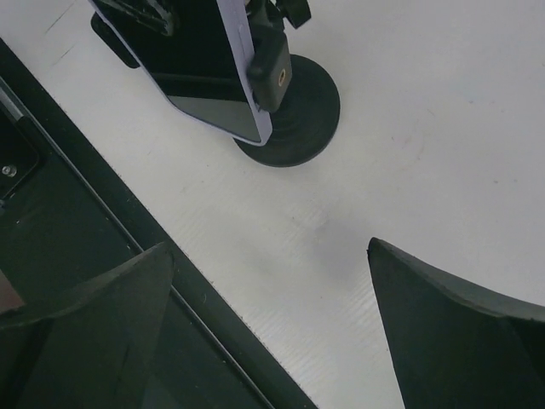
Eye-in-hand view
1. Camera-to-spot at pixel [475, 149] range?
about 30 centimetres
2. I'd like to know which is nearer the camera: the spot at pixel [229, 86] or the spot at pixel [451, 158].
the spot at pixel [229, 86]
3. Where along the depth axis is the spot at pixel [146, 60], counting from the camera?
about 18 centimetres
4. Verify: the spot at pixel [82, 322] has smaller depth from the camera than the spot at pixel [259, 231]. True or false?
true
